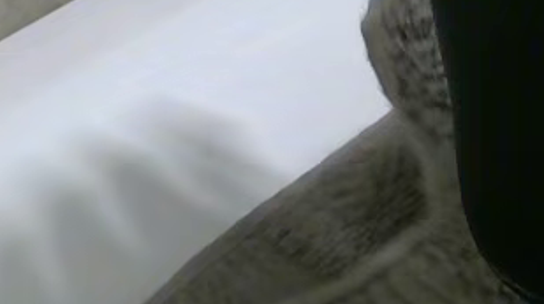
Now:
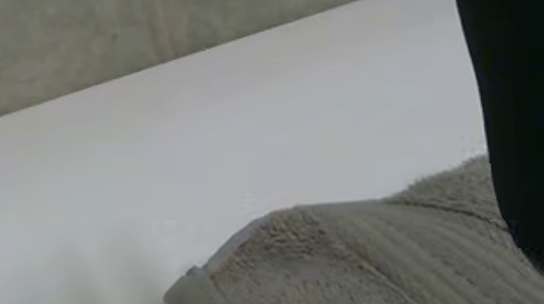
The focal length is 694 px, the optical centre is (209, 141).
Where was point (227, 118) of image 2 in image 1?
[200, 29]
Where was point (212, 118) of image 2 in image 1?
[179, 34]
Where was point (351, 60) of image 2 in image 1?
out of view
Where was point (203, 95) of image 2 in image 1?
[154, 12]
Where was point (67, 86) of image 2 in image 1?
out of view
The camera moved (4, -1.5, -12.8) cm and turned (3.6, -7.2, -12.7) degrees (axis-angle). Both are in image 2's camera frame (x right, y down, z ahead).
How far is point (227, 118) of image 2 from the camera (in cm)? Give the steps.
In image 1: (200, 29)
Lens distortion: small
Without the rotation = (200, 29) rotated by (-3.6, 7.2, 12.7) degrees = (307, 83)
Disparity in x = 307 − 227 = 80 px
Pixels from centre = 307 − 209 = 98 px
Depth = (focal length × move right − pixels from centre × move ahead) / disparity = (694 × 4 − 98 × (-12.8)) / 80 = (2776 − (-1254.4)) / 80 = 4030.4 / 80 = 50.4 cm
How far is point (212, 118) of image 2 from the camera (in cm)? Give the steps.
In image 1: (179, 34)
Lens distortion: small
Without the rotation = (179, 34) rotated by (-3.6, 7.2, 12.7) degrees = (285, 83)
Disparity in x = 285 − 212 = 73 px
Pixels from centre = 285 − 209 = 76 px
Depth = (focal length × move right − pixels from centre × move ahead) / disparity = (694 × 4 − 76 × (-12.8)) / 73 = (2776 − (-972.8)) / 73 = 3748.8 / 73 = 51.4 cm
